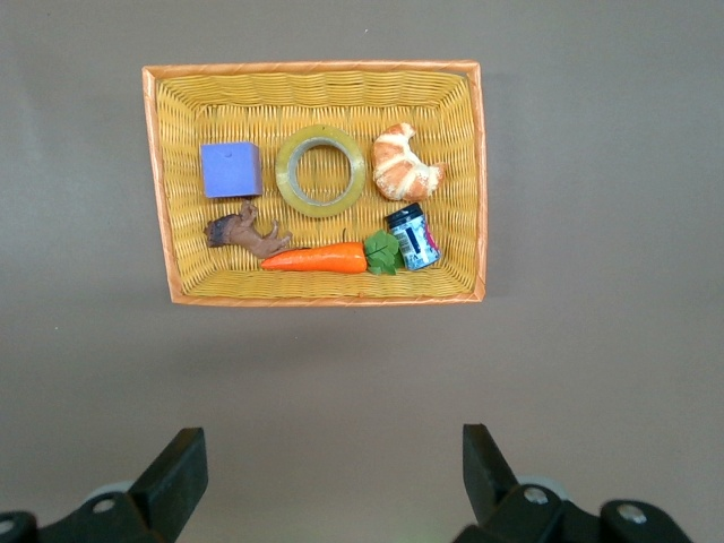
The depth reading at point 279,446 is 0.633 m.
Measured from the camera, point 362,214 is 0.586 m away.
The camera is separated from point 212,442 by 0.633 m.
